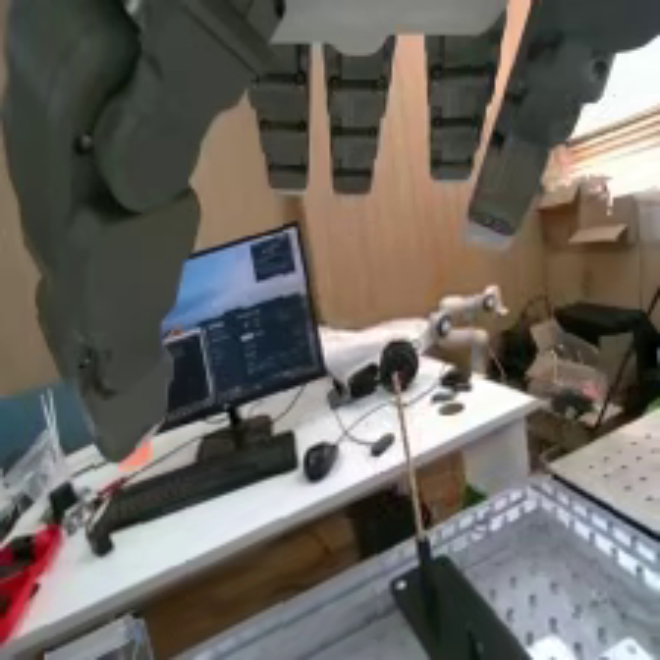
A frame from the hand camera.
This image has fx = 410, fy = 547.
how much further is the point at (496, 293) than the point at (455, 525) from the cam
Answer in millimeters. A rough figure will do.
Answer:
~2393 millimetres
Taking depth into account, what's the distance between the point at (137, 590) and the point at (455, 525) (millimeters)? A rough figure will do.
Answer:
~534 millimetres
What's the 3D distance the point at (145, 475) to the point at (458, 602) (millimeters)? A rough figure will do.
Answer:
~905 millimetres
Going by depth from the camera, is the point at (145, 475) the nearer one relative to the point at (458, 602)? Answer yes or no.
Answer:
no
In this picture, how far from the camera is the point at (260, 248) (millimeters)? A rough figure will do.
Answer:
~1091 millimetres
